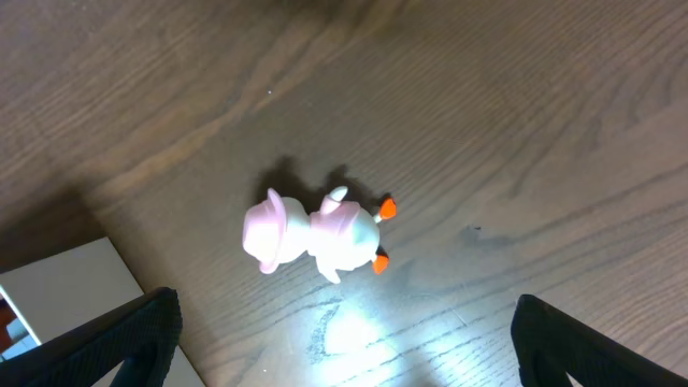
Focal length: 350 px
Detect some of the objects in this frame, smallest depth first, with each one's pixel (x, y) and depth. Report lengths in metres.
white box: [54, 296]; 0.241 m
pink and white figurine: [340, 235]; 0.260 m

